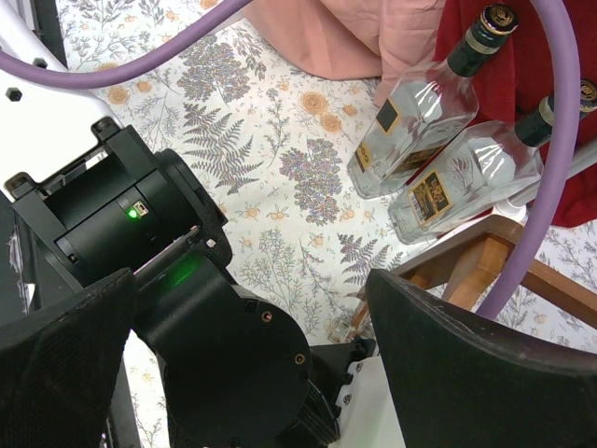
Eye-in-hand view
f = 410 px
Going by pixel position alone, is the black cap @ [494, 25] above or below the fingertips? Above
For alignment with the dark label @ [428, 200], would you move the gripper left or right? Right
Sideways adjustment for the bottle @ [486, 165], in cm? Right: 21.2 centimetres
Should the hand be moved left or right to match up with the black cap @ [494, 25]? Right
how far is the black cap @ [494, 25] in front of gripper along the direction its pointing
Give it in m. 0.233 metres
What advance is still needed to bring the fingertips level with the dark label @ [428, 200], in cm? 23.2 centimetres
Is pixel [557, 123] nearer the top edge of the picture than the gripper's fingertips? Yes
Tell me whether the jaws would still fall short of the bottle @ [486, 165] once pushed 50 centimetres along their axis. No
